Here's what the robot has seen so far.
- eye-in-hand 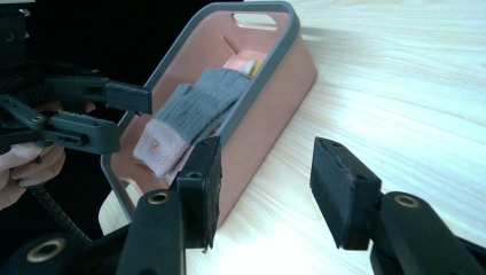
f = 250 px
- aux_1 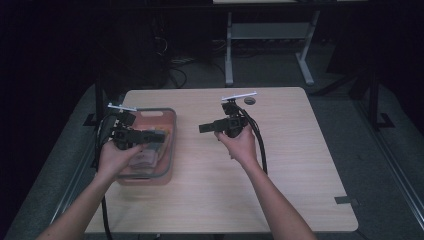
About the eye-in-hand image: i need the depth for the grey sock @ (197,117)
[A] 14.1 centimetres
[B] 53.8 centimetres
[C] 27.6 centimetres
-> [C] 27.6 centimetres
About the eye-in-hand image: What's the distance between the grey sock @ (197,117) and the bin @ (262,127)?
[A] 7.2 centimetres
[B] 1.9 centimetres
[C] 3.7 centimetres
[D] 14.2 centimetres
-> [A] 7.2 centimetres
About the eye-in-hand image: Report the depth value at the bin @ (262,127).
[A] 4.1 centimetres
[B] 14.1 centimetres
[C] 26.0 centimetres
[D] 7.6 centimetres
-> [C] 26.0 centimetres
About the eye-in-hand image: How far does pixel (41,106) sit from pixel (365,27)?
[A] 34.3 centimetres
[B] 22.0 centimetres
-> [A] 34.3 centimetres
